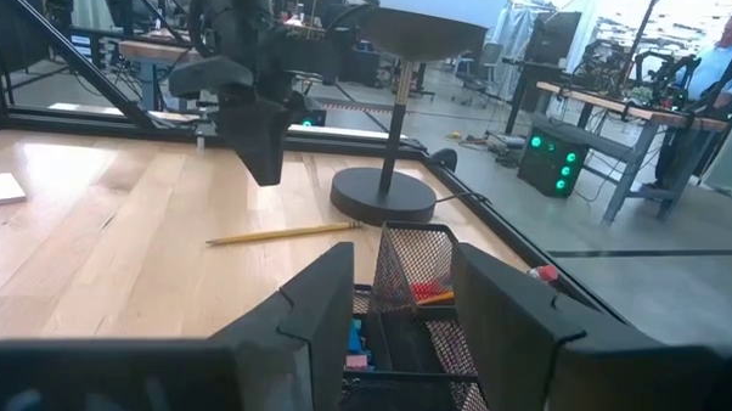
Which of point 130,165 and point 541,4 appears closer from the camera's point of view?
point 130,165

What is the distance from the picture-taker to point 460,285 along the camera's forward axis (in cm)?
9.8

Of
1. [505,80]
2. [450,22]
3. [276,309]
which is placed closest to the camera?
[276,309]

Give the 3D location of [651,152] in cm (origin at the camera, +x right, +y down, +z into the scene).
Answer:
(213.1, -39.6, 298.8)

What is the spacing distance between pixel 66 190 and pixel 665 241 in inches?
125.04

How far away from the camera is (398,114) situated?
0.519m

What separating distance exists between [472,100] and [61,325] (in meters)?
4.854

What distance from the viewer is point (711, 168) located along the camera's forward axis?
3.638 metres

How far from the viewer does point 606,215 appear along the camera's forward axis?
9.263 ft

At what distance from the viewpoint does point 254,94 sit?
34.0 cm

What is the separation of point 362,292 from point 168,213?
25.2 cm

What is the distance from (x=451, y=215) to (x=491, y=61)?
4214 millimetres

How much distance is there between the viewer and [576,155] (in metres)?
2.889

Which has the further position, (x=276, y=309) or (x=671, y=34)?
(x=671, y=34)

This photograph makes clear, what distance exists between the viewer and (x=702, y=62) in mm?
2784

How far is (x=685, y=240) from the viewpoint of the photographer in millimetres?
2696

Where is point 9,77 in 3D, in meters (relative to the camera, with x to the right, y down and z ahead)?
(-0.584, -0.210, 0.633)

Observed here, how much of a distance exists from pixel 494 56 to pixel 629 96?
1.721 m

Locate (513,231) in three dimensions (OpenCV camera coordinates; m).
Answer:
(0.192, 0.034, 0.522)

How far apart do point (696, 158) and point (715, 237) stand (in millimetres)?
574

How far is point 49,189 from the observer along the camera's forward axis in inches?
18.28

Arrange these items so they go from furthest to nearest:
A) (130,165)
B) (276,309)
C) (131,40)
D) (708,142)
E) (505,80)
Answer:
(505,80) > (708,142) > (131,40) > (130,165) > (276,309)

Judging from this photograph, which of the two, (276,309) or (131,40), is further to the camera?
(131,40)
